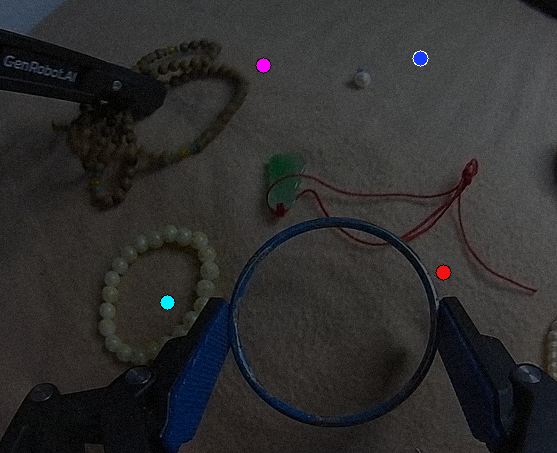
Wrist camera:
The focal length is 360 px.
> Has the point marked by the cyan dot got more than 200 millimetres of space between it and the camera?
No
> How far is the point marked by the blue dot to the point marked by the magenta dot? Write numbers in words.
Ninety-six millimetres
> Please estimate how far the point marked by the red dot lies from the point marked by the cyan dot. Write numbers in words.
One hundred fifteen millimetres
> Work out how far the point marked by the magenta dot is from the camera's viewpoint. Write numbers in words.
Two hundred one millimetres
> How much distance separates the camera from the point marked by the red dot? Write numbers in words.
One hundred thirty-three millimetres
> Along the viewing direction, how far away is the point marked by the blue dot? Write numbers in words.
One hundred ninety millimetres
